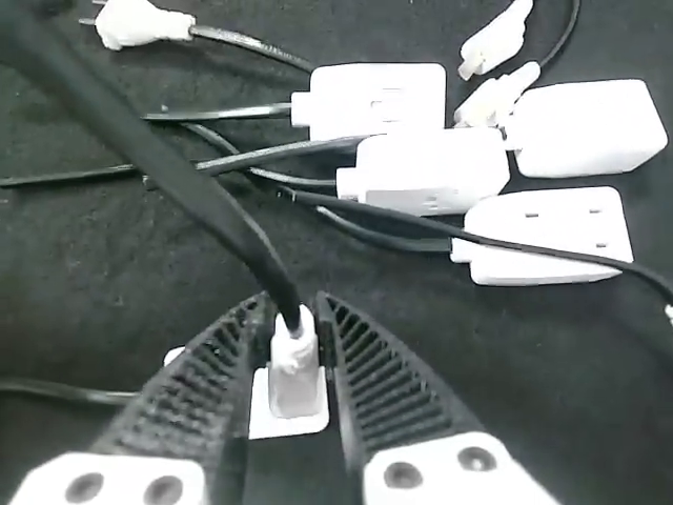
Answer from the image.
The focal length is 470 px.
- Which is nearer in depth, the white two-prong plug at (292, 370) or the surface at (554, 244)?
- The white two-prong plug at (292, 370) sits closer.
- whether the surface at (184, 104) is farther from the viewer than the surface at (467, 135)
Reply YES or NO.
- YES
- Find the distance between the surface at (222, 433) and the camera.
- Depth: 8.5cm.
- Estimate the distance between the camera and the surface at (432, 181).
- About 18.1cm from the camera.
